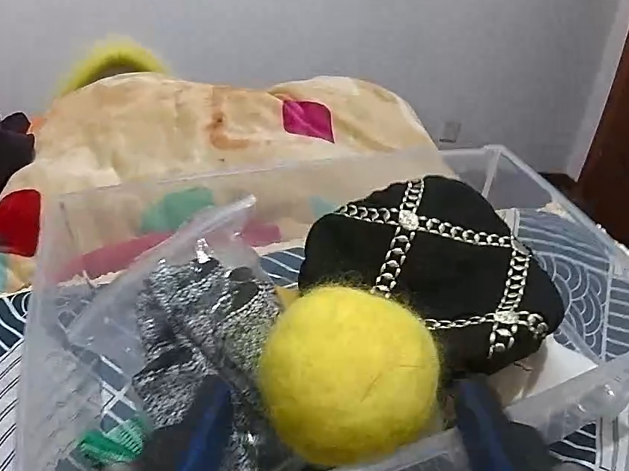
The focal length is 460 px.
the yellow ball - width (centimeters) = 4.7
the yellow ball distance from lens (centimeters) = 10.8
